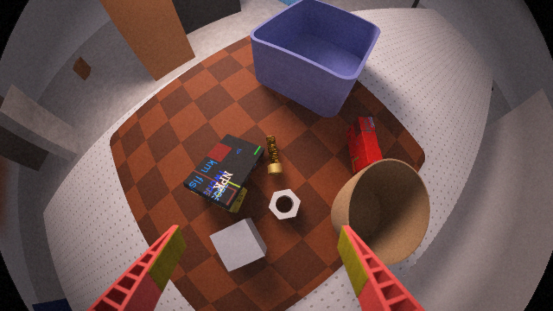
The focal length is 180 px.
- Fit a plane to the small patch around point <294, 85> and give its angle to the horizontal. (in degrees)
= 90
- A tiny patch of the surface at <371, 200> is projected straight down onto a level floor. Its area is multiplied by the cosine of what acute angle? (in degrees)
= 1
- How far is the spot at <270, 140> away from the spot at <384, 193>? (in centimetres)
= 16.1
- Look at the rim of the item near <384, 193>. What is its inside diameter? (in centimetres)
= 9.4
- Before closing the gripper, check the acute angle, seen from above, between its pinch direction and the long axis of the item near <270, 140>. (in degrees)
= 82
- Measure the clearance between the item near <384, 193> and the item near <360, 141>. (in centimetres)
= 0.8
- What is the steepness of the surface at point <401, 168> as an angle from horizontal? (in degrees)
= 88
